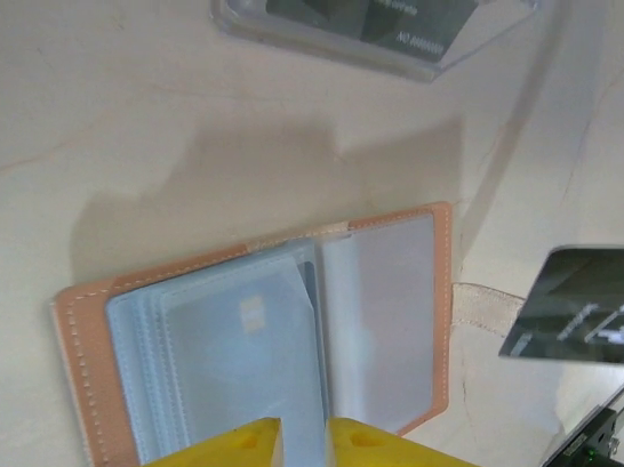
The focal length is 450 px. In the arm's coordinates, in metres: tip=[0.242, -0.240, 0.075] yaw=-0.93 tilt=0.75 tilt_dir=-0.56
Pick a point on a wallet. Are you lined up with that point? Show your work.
Wallet: at (304, 328)
Going straight down, the gripper lands at: (198, 374)
Offset right in the picture: about 0.039 m
Offset up in the picture: about 0.004 m
Picture right, in the arm's axes = (cos(yaw), sin(yaw)) = (cos(-0.93), sin(-0.93)) = (0.598, -0.802)
Picture up, in the arm's axes = (-sin(yaw), cos(yaw)) = (0.802, 0.598)
Move = offset right * picture right + offset up * picture up = 0.039 * (0.598, -0.802) + 0.004 * (0.802, 0.598) = (0.027, -0.029) m
Target = tip + move = (0.242, -0.240) + (0.027, -0.029) = (0.269, -0.269) m
Length of the move = sqrt(0.027^2 + (-0.029)^2) = 0.040 m
Lined up (within 0.02 m)? 0.040 >= 0.02, so no
